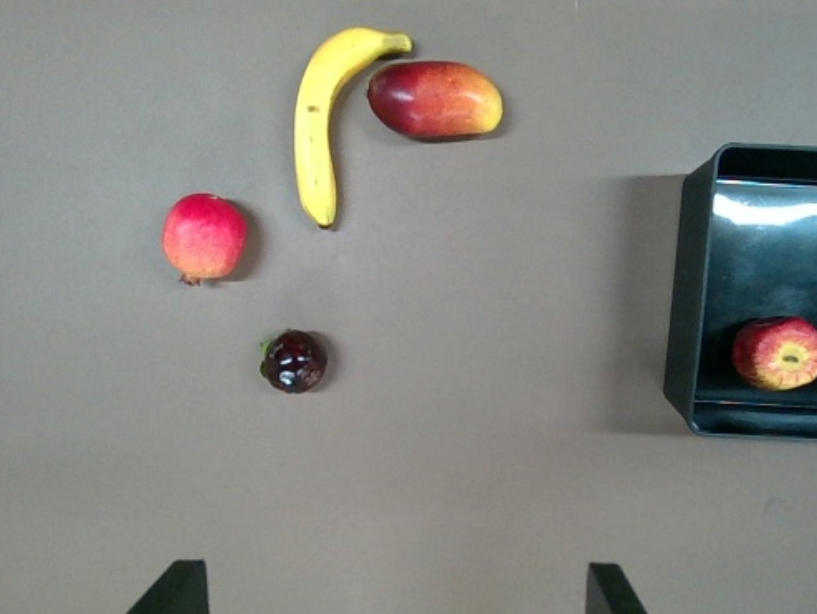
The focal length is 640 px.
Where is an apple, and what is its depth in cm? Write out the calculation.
Pixel: (779, 351)
Edges: (778, 316), (778, 389)
Apparent span = 389 - 316 = 73 px
Real span ≈ 6.5 cm
Depth = focal length × real span / apparent span = 640 × 6.5 / 73 = 57.0 cm
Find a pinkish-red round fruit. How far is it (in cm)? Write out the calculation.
Pixel: (205, 230)
Edges: (183, 199), (227, 273)
Apparent span = √((227 - 183)² + (273 - 199)²) = 86 px
Real span ≈ 7.6 cm
Depth = focal length × real span / apparent span = 640 × 7.6 / 86 = 56.6 cm
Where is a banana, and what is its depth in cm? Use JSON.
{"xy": [344, 53], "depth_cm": 57.6}
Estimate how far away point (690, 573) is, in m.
0.665
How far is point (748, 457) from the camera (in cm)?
64.6
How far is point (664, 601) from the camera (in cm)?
67.1
